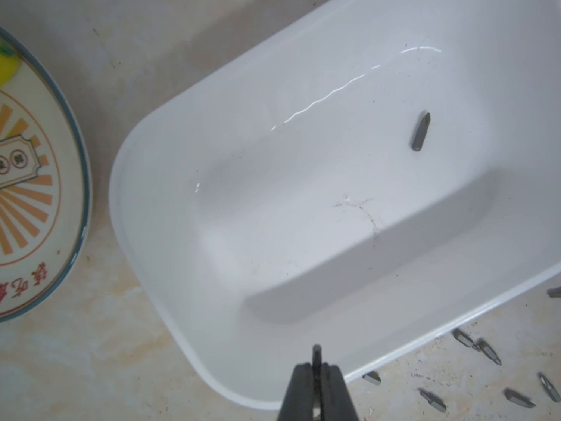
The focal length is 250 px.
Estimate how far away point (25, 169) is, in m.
0.180
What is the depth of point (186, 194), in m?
0.182
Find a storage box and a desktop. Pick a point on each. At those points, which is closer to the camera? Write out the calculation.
Storage box: pixel (124, 209), depth ≈ 12.9 cm
Desktop: pixel (59, 380), depth ≈ 20.8 cm
Comparison: 12.9 < 20.8
Closer: storage box
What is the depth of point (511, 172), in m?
0.174
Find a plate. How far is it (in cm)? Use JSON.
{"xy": [86, 193], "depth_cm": 16.6}
